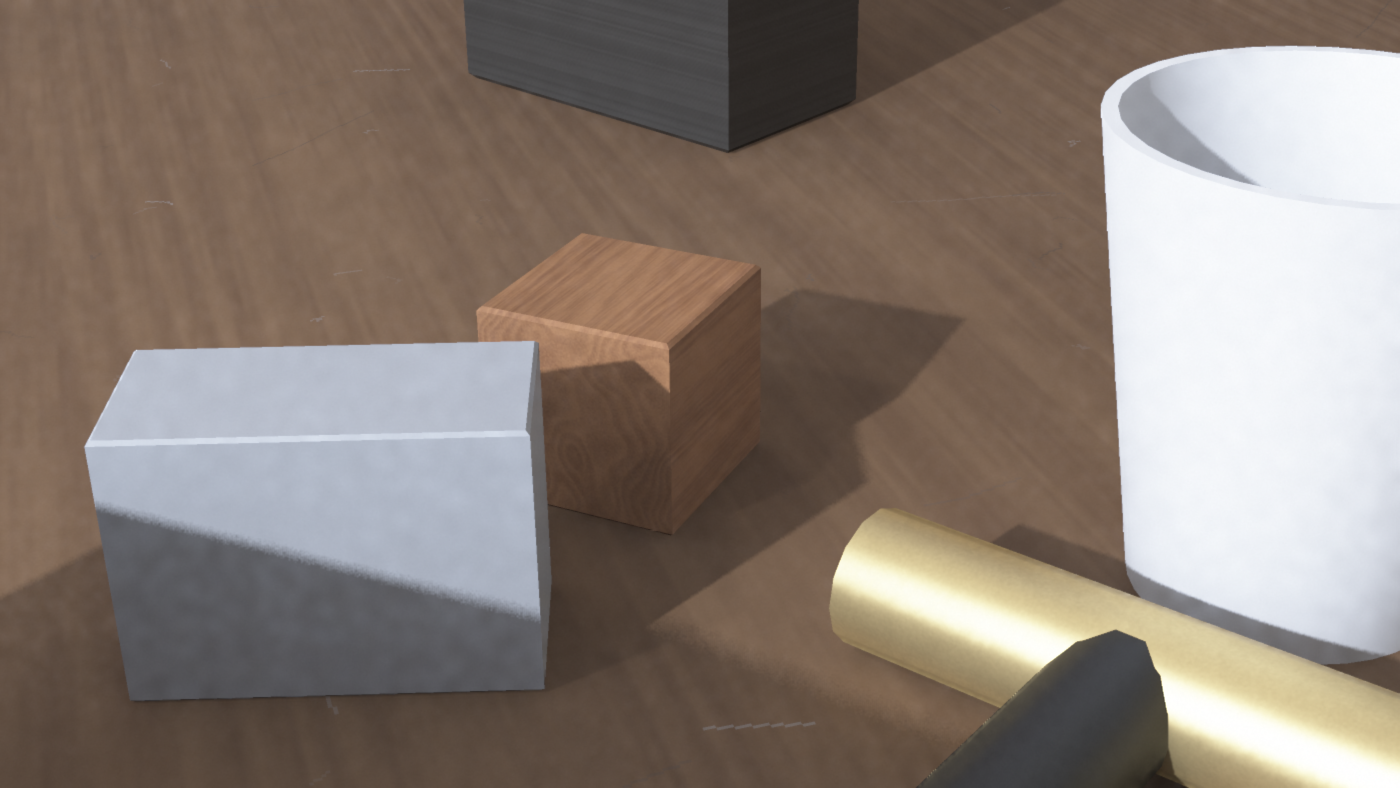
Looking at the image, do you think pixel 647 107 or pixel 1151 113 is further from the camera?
pixel 647 107

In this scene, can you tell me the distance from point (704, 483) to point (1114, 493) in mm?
88

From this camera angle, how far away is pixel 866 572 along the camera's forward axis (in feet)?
1.136

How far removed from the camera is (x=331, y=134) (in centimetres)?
62.0

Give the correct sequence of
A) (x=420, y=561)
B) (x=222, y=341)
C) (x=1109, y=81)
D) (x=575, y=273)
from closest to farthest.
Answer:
(x=420, y=561) < (x=575, y=273) < (x=222, y=341) < (x=1109, y=81)

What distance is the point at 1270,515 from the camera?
1.114 feet

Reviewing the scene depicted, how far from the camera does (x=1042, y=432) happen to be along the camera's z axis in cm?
43.7

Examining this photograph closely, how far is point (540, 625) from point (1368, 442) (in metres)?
0.147

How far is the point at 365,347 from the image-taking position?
35.5 cm

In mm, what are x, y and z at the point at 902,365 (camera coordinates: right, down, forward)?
(49, -7, 468)

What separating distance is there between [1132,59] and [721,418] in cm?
33.5

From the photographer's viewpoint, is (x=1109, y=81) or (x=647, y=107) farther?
(x=1109, y=81)

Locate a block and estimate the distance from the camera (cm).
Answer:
(326, 520), 33.2 cm

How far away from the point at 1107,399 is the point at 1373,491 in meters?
0.121

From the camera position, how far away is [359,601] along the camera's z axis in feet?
1.116

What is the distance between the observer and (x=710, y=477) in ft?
1.345

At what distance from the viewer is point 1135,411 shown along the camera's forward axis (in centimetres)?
35.5

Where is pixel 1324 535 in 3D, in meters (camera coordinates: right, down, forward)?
(0.110, 0.025, 0.339)
